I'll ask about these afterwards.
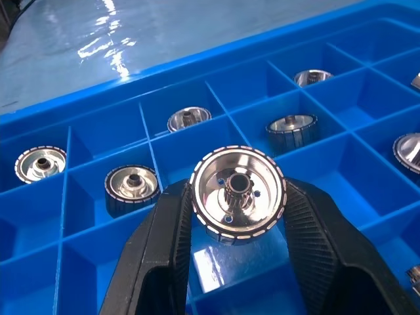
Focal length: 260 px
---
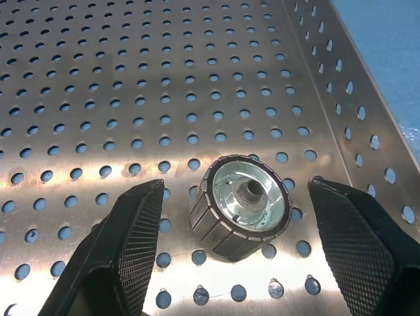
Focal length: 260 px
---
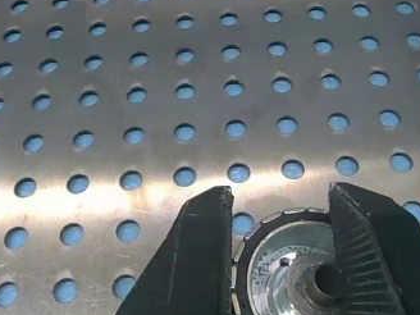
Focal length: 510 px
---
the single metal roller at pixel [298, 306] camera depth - 3.7 inches
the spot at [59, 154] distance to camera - 6.4 inches
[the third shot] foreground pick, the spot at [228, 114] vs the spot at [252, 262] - the spot at [252, 262]
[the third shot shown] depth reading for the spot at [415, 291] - 2.6 inches
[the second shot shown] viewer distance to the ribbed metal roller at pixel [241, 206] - 4.0 inches
